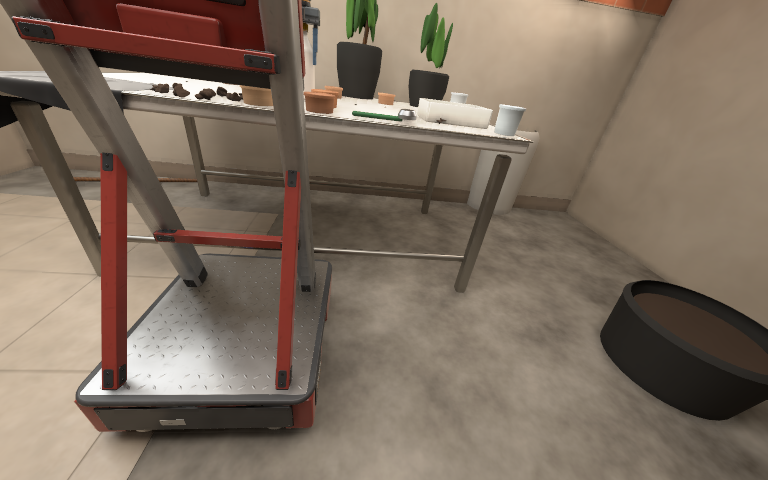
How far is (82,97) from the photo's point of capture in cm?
51.0

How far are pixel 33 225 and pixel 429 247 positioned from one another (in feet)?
6.954

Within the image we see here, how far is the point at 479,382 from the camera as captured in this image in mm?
982

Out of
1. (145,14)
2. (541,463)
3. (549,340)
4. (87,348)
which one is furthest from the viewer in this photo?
(549,340)

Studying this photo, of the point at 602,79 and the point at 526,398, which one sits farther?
the point at 602,79

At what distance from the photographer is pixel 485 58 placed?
1.918 metres

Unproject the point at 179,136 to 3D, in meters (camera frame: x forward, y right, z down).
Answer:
(2.028, -1.494, -0.756)

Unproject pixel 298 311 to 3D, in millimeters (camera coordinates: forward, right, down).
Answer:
(910, -280, 234)

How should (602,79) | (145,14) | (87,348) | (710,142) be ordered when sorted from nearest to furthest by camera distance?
1. (145,14)
2. (87,348)
3. (710,142)
4. (602,79)

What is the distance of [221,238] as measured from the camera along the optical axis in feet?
2.494

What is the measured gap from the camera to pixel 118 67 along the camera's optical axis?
53.9 cm

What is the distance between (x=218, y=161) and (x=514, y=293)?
2255 millimetres

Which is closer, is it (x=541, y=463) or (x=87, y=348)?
(x=541, y=463)

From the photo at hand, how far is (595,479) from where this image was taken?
0.771 metres

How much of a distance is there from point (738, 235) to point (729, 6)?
1.269m

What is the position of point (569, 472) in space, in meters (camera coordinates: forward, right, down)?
(0.778, 0.520, 0.651)

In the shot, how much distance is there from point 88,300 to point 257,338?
32.39 inches

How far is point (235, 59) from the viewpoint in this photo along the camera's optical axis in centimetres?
45.6

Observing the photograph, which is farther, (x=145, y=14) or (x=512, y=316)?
(x=512, y=316)

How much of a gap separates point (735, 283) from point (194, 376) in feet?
7.894

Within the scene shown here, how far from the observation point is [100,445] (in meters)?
0.699

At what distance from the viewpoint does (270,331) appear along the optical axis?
2.725 feet

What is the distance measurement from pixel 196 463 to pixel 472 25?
8.178 ft
